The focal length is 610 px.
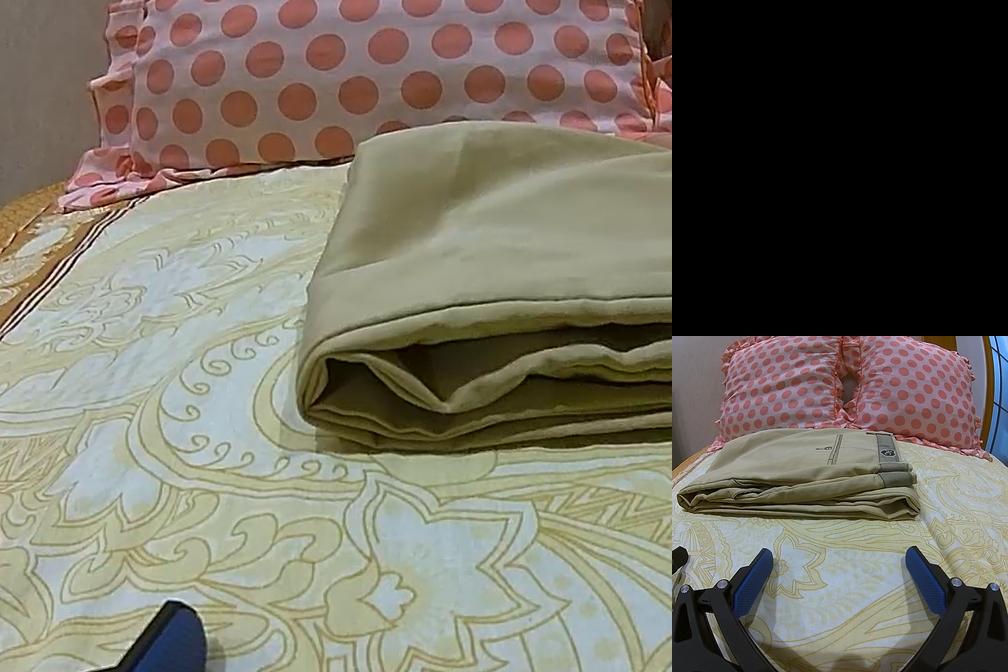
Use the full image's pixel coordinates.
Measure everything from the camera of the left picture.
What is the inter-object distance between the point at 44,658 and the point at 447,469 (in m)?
0.107

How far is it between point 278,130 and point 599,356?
356 millimetres

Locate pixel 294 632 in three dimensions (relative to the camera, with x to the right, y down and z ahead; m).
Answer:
(-0.010, 0.058, 0.109)

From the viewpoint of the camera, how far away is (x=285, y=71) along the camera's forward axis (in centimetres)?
41.9

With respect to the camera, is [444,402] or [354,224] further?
[354,224]

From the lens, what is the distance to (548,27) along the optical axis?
39.3 centimetres

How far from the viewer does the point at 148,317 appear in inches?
9.70

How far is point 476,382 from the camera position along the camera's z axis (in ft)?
0.479

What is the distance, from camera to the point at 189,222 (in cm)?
35.5

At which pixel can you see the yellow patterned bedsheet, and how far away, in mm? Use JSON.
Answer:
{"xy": [462, 549], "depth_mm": 123}

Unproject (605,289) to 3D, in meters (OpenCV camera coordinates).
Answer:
(0.069, -0.014, 0.147)

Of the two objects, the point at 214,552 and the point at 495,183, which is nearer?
the point at 214,552

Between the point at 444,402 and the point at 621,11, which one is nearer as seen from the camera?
the point at 444,402

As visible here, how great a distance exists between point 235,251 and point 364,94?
191mm

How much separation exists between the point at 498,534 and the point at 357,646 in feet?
0.135

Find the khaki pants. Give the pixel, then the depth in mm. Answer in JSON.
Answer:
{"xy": [657, 304], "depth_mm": 141}

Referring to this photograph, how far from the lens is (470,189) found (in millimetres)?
269

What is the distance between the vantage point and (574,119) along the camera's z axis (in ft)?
1.333

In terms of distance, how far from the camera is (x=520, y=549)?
120mm
